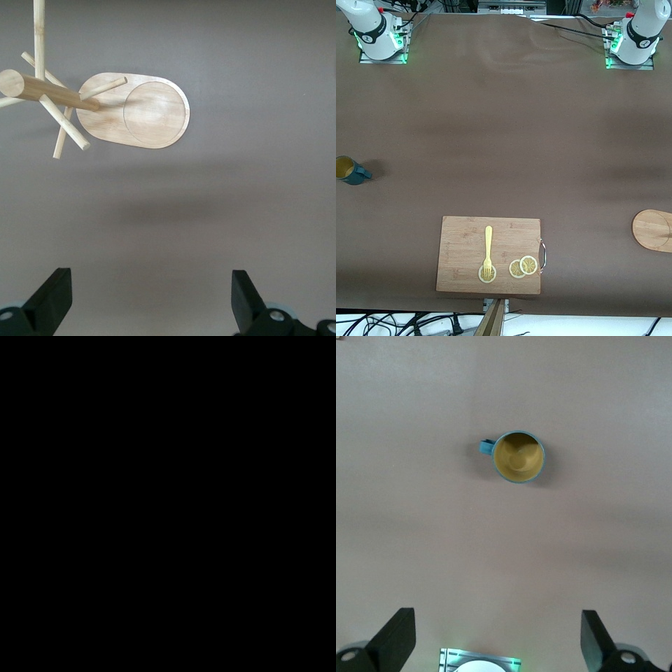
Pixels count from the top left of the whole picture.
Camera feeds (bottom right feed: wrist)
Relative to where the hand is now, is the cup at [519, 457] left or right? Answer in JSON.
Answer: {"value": "right"}
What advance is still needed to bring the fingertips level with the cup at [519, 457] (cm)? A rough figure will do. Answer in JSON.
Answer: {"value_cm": 39}
